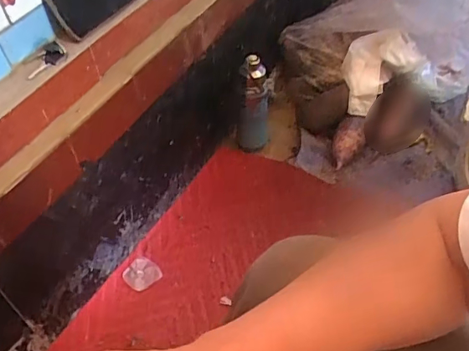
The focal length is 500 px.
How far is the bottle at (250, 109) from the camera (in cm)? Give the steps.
Edges: (253, 54), (252, 151)
Real size: about 22.2 cm
Size in pixels = sqrt((253 - 252)^2 + (151 - 54)^2) = 97 px
Distance from the camera = focal length * real size / size in pixels = 500 * 22.2 / 97 = 114.4 cm
